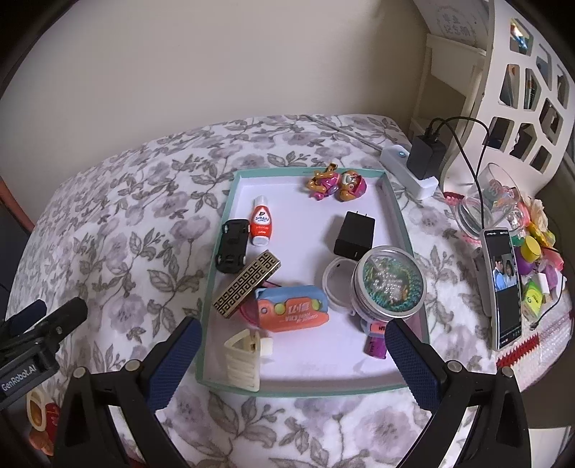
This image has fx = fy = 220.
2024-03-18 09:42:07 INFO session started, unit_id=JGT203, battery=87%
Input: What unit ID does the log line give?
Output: The unit ID is JGT203.
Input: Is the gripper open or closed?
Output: The gripper is open.
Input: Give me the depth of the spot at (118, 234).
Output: I'd say 31.7 centimeters.
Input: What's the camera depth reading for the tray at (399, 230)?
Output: 26.8 centimeters from the camera.
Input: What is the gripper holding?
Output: Nothing
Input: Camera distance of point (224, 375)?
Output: Depth: 20.1 centimeters.
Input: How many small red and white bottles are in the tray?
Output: One
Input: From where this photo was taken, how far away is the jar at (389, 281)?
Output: Approximately 18.1 centimeters.
